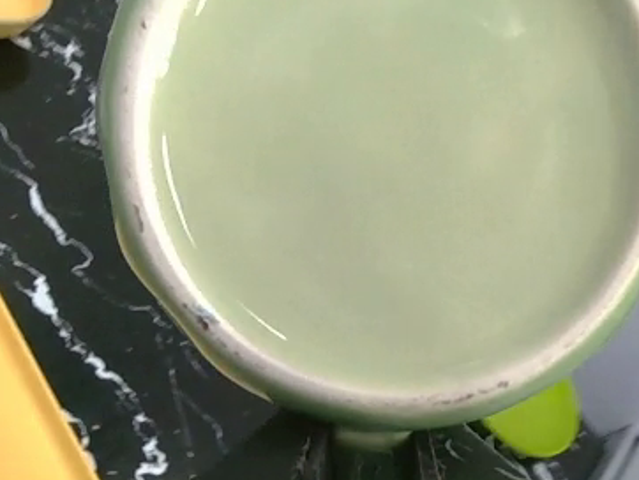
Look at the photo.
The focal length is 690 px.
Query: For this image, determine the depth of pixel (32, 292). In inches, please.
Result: approx. 17.6 inches
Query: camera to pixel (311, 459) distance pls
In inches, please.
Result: approx. 3.6 inches
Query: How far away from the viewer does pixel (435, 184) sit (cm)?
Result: approx. 9.1 centimeters
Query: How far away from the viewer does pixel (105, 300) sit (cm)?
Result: approx. 47.1 centimeters
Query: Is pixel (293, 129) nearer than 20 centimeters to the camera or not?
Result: yes
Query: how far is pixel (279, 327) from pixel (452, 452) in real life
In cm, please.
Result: approx. 3.0 centimeters
